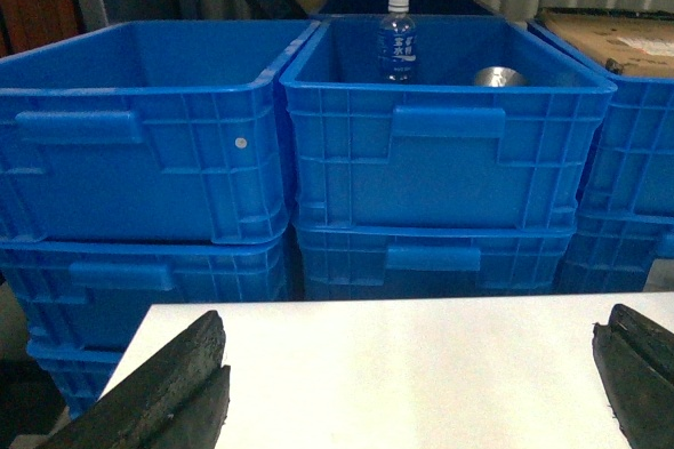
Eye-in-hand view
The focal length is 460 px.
the blue crate at column 440, row 152 side-to-side offset relative to the gripper: right by 0.06 metres
approach-axis distance from the gripper tips to the blue crate at column 440, row 152: 0.34 metres
